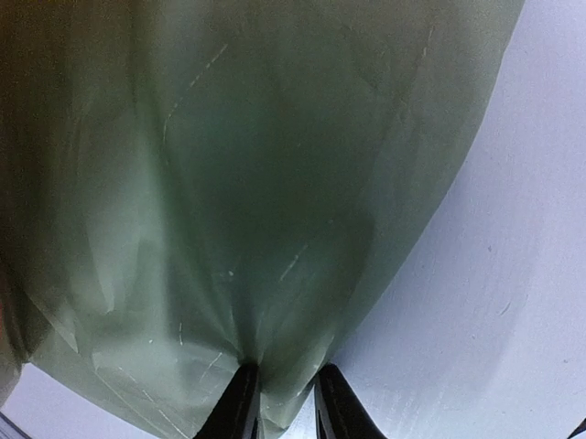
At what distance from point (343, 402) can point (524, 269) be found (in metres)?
0.065

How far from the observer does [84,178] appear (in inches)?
3.48

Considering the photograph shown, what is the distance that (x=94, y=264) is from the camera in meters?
0.098

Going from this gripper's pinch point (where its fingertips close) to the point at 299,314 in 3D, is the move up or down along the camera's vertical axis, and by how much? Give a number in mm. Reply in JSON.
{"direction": "up", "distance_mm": 24}

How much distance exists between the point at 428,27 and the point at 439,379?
4.17 inches

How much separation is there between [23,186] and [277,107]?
10.4 centimetres

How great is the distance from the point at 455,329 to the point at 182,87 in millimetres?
105

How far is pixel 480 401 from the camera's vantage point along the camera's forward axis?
0.087m

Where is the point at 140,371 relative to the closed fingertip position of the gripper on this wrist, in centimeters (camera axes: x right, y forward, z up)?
(-6.1, 1.4, -1.0)

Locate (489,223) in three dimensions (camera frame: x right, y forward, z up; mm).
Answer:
(56, 76, -1)

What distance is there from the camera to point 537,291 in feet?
0.248

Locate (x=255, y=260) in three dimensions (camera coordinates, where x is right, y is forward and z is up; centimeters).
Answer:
(-0.8, 8.7, -1.1)

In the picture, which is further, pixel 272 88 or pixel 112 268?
pixel 112 268

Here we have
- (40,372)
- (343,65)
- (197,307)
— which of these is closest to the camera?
(343,65)

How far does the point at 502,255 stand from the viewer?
7.6 centimetres

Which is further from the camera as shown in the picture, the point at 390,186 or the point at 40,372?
the point at 40,372

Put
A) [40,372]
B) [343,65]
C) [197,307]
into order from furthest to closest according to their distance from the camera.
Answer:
[40,372]
[197,307]
[343,65]

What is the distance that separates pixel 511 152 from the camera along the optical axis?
7.0cm

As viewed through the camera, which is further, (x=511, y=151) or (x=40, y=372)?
(x=40, y=372)

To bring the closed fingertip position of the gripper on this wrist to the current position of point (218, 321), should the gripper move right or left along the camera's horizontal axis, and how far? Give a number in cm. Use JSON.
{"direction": "left", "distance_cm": 2.3}

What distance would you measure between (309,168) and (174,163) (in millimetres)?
37

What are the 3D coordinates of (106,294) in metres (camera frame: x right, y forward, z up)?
(-0.066, 0.100, -0.027)

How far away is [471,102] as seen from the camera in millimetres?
69

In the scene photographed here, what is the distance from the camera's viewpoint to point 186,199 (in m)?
0.085

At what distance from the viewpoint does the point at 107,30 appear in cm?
7.2

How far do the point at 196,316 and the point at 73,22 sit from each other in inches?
4.14

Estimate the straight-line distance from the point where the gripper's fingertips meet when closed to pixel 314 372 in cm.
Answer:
0.7
